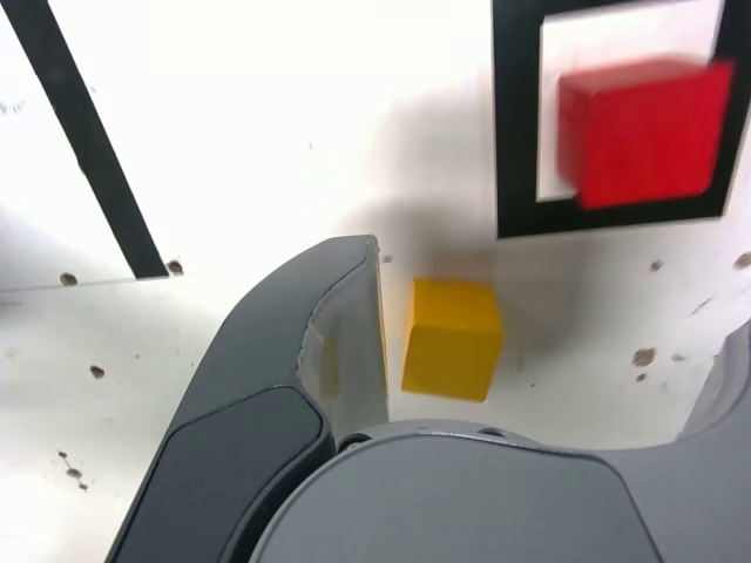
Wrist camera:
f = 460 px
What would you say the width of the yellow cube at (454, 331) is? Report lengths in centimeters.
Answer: 4 centimeters
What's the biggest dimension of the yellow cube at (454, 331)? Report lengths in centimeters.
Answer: 6 centimeters
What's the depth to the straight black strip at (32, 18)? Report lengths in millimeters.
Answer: 184 millimeters
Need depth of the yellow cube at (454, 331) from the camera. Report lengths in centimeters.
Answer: 19 centimeters
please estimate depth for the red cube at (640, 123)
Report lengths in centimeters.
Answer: 15 centimeters
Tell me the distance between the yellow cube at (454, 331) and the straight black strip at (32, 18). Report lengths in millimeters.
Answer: 215 millimeters
